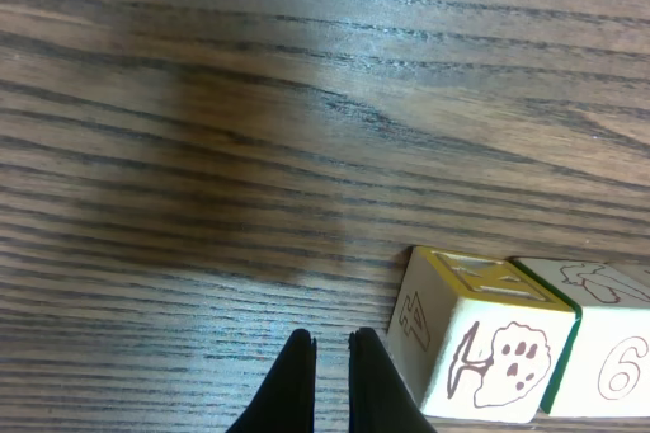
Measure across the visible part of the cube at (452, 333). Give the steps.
Physical size ≈ 4.0 cm
Edges: (393, 316), (555, 365)
Size in pixels = sqrt((555 - 393)^2 + (365 - 316)^2) = 169 px
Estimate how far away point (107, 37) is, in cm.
8.9
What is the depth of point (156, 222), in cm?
10.2
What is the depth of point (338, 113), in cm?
10.0
